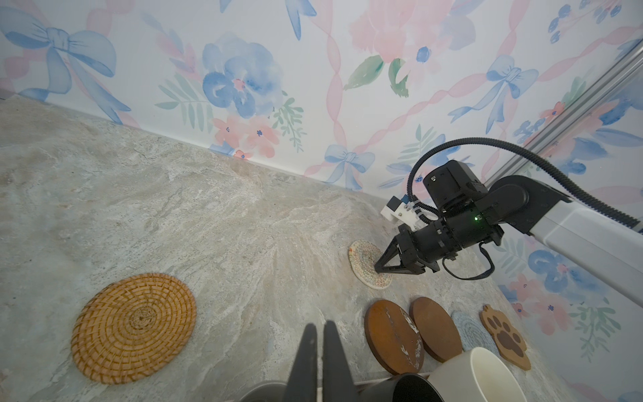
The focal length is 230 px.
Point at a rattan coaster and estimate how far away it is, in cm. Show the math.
Position in the image: (135, 324)
Opposite edges: (117, 282), (150, 374)
Apparent span = √((150 − 117)² + (374 − 282)²) = 98 px
Physical span ≈ 10.5 cm
Distance = focal length × physical span ÷ apparent span = 230 × 10.5 ÷ 98 = 24.6 cm
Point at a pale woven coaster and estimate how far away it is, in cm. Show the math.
Position in the image: (365, 253)
Opposite edges: (357, 240), (380, 289)
Apparent span = √((380 − 357)² + (289 − 240)²) = 54 px
Physical span ≈ 10.7 cm
Distance = focal length × physical span ÷ apparent span = 230 × 10.7 ÷ 54 = 45.6 cm
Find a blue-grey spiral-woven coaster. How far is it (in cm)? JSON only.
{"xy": [474, 335], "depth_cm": 46.5}
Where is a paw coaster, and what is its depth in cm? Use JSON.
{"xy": [510, 342], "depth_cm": 49.8}
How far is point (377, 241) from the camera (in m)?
0.538
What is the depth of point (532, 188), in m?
0.287
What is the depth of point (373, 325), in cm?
36.7
